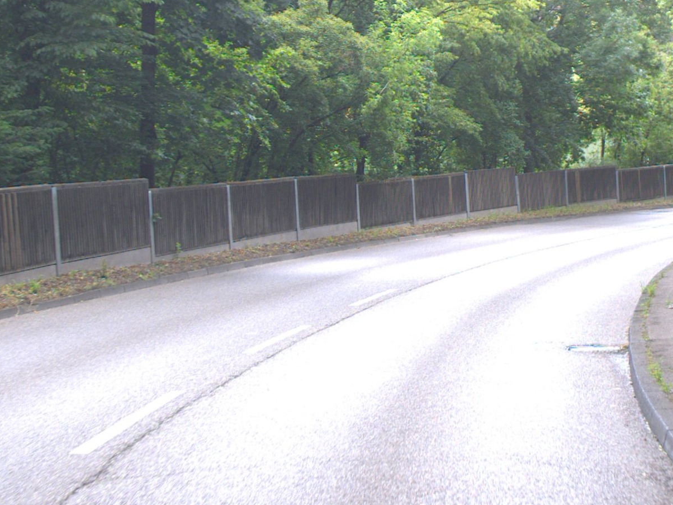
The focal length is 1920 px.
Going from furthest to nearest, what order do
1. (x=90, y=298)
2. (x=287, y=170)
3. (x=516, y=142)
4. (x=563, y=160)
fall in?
1. (x=563, y=160)
2. (x=516, y=142)
3. (x=287, y=170)
4. (x=90, y=298)

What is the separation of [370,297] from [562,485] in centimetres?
1408

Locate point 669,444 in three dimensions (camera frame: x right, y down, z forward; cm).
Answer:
(196, 112, 1128)

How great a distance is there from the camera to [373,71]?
125 feet

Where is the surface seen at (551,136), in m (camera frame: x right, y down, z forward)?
(6.43, -3.43, 57.13)

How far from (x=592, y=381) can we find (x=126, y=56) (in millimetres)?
13986

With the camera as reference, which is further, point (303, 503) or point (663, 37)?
point (663, 37)

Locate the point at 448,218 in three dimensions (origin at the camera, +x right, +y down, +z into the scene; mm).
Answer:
(2581, -771, 44286)

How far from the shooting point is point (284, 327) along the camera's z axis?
19.3m

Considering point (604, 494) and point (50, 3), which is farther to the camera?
point (50, 3)

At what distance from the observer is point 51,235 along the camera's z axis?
23053 mm

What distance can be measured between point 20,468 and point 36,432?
137 centimetres

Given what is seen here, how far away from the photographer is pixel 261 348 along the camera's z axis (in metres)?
17.1

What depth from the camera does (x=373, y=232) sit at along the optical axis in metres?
38.7

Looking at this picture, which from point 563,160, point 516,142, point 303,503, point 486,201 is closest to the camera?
point 303,503

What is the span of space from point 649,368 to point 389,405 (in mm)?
2871

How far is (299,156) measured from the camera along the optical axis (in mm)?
38932

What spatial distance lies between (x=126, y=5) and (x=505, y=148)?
2499cm

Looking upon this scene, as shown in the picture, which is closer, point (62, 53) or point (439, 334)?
point (439, 334)

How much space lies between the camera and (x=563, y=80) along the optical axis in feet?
176

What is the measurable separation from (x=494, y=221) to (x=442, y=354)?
97.6 ft

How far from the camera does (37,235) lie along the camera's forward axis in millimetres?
22594

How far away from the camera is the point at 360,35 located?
124ft
